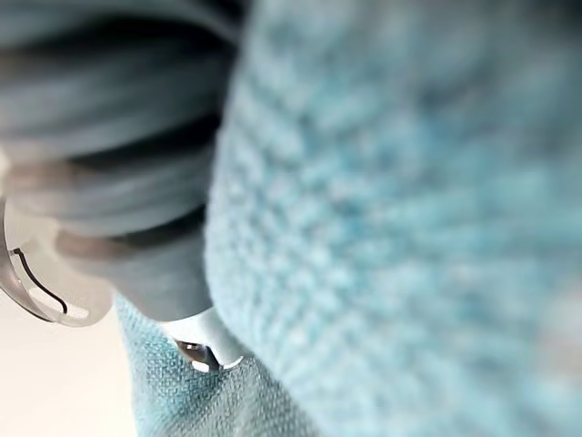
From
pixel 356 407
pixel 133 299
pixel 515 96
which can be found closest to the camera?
pixel 515 96

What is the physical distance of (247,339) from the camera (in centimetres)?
7.5

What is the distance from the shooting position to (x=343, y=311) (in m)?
0.045

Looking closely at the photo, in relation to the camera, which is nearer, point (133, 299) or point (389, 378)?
point (389, 378)

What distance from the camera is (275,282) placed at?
0.199 feet

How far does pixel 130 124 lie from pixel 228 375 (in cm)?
7.7

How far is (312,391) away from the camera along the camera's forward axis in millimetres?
63

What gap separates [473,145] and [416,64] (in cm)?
1.2

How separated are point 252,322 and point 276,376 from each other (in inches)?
0.58

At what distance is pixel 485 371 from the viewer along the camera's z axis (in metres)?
0.035

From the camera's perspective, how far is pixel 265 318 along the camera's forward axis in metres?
0.070

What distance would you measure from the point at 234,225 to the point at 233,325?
1.20 inches

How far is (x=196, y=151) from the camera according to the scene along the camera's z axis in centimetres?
6.1

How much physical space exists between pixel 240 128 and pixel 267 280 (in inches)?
1.31

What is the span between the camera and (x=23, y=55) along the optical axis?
0.103 feet

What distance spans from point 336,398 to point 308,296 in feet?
0.078

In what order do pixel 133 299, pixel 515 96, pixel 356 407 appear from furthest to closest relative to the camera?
pixel 133 299, pixel 356 407, pixel 515 96

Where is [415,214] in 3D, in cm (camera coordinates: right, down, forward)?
(1.8, -0.2, 3.8)

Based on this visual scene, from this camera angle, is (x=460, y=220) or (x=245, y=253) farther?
(x=245, y=253)

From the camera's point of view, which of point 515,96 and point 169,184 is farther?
point 169,184

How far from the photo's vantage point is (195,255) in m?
0.074

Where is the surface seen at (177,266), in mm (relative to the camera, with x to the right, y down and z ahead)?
(-28, 10, 74)

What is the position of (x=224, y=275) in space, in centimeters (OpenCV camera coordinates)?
(-1.6, 1.2, 7.3)
